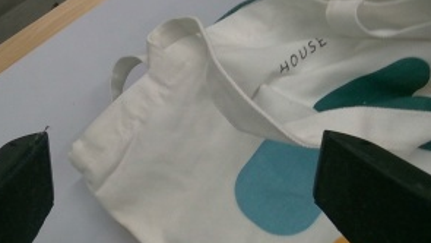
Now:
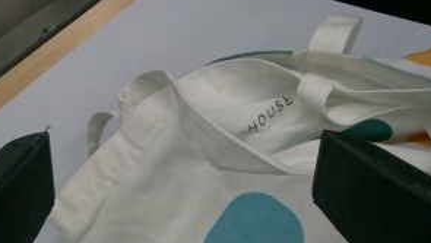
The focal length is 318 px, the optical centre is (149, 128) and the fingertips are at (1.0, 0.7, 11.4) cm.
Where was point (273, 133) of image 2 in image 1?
[305, 76]
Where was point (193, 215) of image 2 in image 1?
[226, 155]
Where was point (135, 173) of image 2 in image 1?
[164, 112]
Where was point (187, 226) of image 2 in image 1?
[219, 162]
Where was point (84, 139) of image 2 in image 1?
[108, 85]
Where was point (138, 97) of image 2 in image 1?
[166, 41]
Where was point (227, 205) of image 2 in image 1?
[262, 142]
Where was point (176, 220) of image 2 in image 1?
[207, 157]
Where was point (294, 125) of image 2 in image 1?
[328, 65]
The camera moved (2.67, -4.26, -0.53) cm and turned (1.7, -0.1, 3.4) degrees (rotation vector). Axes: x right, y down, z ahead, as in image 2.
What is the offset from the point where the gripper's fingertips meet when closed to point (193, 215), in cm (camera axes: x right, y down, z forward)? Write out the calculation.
Match in image 1: (226, 155)
Lens distortion: small
Without the rotation = (226, 155) rotated by (-1.7, 0.1, -3.4) degrees = (229, 160)
Shift in y = 160 - 215 = -55 px
Pixels from centre = 160 - 128 = 32 px
Depth = (focal length * move down - pixels from centre * move ahead) / shift = (318 * (-4.26) - 32 * (-0.53)) / (-55) = (-1354.68 - (-16.96)) / (-55) = -1337.72 / (-55) = 24.3 cm
Right of the camera = (x - centre x) * depth / focal length = (193 - 149) * 24.3 / 318 = 3.4 cm
Down from the camera = (y - centre y) * depth / focal length = (215 - 128) * 24.3 / 318 = 6.6 cm
Offset = (right, down, depth) - fingertips = (3.4, 6.6, 24.3) - (1.0, 0.7, 11.4) = (2.4, 5.9, 12.9) cm
Between the fingers? no
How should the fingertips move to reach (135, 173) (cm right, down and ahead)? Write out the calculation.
Match in image 1: (164, 112)
Lens distortion: small
Without the rotation = (164, 112) rotated by (-1.7, 0.1, -3.4) degrees = (164, 121)
Shift in y = 121 - 173 = -52 px
Pixels from centre = 121 - 128 = -7 px
Depth = (focal length * move down - pixels from centre * move ahead) / shift = (318 * (-4.26) - (-7) * (-0.53)) / (-52) = (-1354.68 - 3.71) / (-52) = -1358.39 / (-52) = 26.1 cm
Right of the camera = (x - centre x) * depth / focal length = (135 - 149) * 26.1 / 318 = -1.1 cm
Down from the camera = (y - centre y) * depth / focal length = (173 - 128) * 26.1 / 318 = 3.7 cm
Offset = (right, down, depth) - fingertips = (-1.1, 3.7, 26.1) - (1.0, 0.7, 11.4) = (-2.1, 3.0, 14.7) cm
Between the fingers? no
